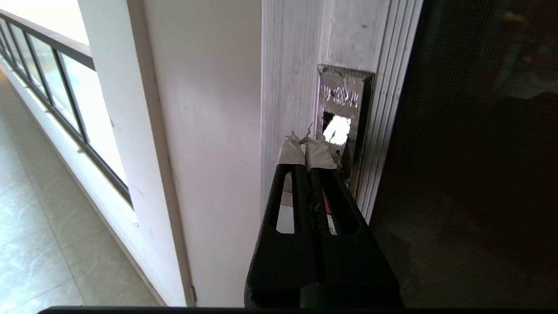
Query: How far away does the spot at pixel (73,220) sit from the point where this was shot? A rough figure will do.
Result: 205 cm or so.
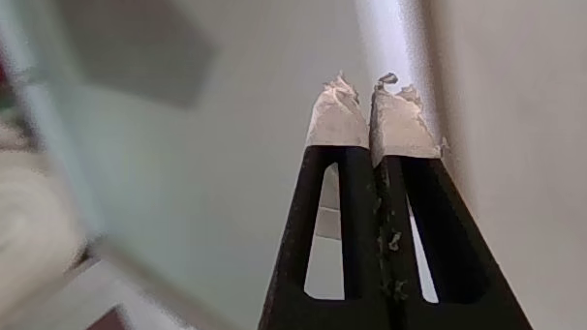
Query: How far away does the spot at pixel (124,317) sit from the point where this was shot? A rough figure will do.
Result: 89 cm or so.
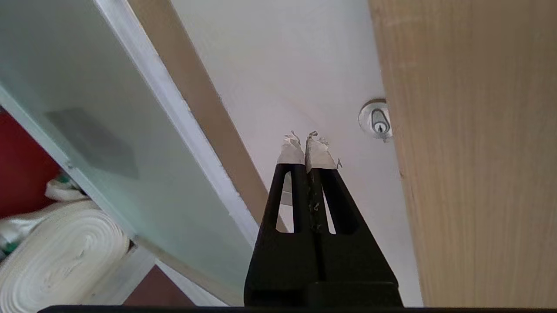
Query: How far away does the light wooden panel near (474,152) sit from the point where this was shot? A rough figure will do.
Result: 17 cm or so.
